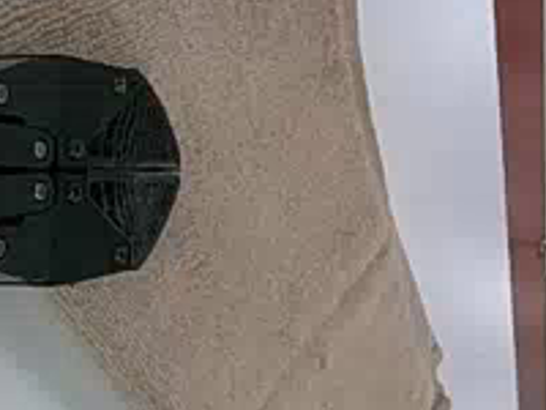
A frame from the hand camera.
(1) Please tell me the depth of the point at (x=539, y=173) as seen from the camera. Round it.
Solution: 306 cm, roughly.
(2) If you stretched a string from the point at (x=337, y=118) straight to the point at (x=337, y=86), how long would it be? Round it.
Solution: About 2 cm, straight-line.
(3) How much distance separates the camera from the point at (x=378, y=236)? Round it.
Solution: Around 37 cm.
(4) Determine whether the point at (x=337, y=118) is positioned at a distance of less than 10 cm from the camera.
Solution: no
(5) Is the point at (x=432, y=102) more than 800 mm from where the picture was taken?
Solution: no
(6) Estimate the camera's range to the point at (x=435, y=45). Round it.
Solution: Approximately 39 cm.
